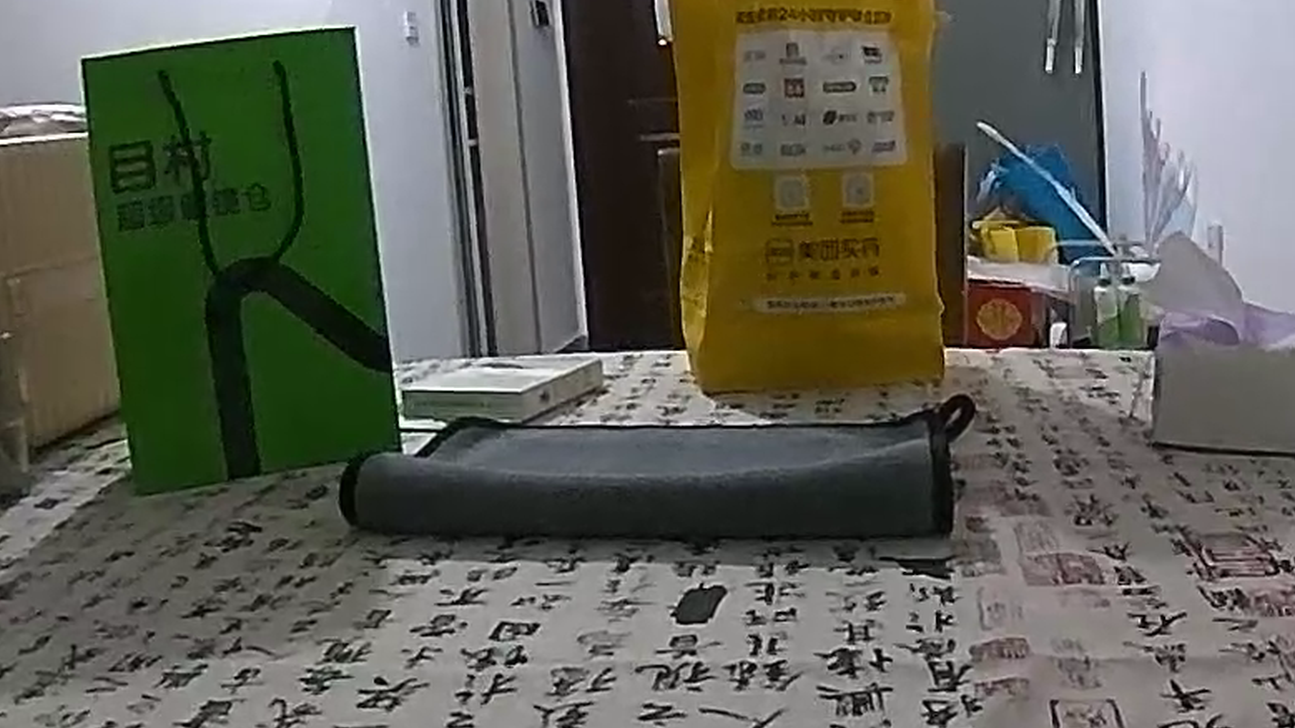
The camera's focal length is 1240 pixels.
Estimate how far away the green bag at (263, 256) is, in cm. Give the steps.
Real span ≈ 17.1 cm
Edges: (104, 275), (377, 244)
Span in the image = √((377 − 104)² + (275 − 244)²) = 275 px
Depth = focal length × real span / span in the image = 1240 × 17.1 / 275 = 77.1 cm
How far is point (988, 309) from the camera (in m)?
2.236
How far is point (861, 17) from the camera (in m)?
0.780
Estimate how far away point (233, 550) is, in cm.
61.0
